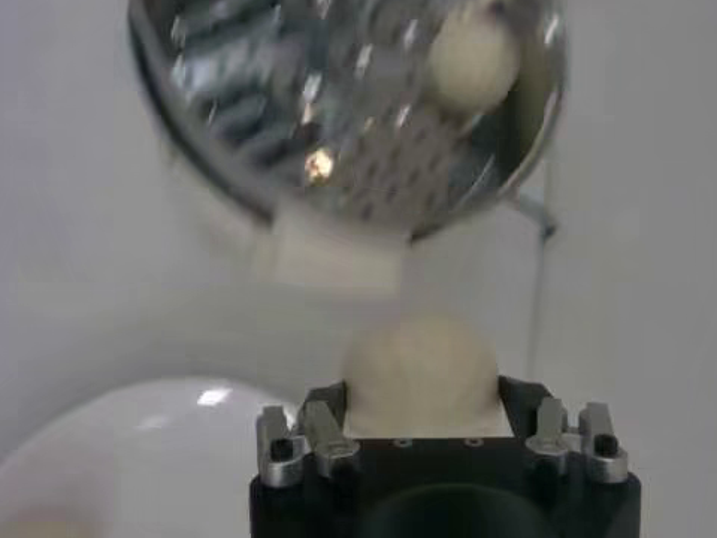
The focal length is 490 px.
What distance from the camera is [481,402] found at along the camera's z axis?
0.737ft

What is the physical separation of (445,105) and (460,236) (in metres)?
0.189

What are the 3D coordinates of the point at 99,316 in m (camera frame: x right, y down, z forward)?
(-0.212, 0.039, 0.424)

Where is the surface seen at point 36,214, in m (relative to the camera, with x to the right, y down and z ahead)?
(-0.258, -0.044, 0.421)

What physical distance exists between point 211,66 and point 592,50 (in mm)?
504

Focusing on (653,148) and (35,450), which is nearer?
(35,450)

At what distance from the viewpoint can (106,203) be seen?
0.438 meters

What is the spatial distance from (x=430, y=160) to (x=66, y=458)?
0.363m

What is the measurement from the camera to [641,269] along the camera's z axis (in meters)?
0.596

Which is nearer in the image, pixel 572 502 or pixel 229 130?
pixel 572 502

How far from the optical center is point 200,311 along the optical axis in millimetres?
449

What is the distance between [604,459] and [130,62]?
48.4 centimetres

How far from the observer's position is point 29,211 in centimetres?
42.0

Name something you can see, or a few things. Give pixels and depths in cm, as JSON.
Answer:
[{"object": "held baozi", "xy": [417, 372], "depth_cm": 22.6}, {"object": "steamer", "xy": [266, 132], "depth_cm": 34.0}]

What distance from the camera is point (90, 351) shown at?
1.375 ft

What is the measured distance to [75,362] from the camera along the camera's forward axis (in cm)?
41.5

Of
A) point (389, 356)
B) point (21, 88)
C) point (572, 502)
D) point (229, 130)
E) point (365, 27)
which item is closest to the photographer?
point (572, 502)

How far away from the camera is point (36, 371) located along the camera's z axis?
406 millimetres
